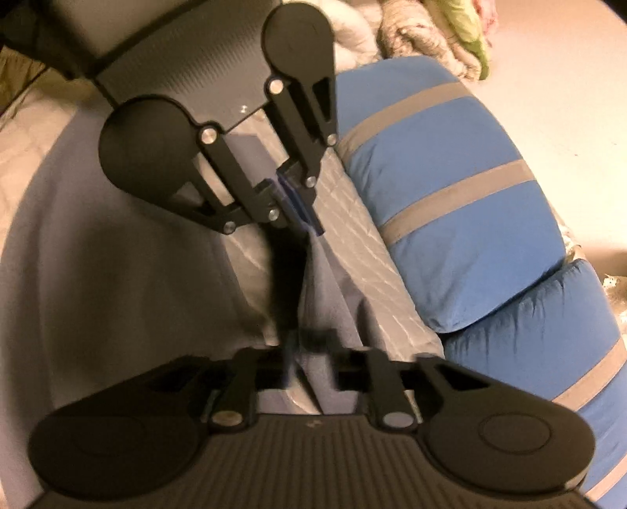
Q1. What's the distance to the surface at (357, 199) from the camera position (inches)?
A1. 20.7

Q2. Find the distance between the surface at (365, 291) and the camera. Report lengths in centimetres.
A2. 35.2

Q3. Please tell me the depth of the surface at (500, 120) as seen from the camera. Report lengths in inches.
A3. 28.3

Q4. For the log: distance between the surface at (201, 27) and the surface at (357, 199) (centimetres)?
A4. 46.6

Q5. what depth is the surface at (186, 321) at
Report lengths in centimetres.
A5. 15.6

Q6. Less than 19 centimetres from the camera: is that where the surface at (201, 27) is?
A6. yes

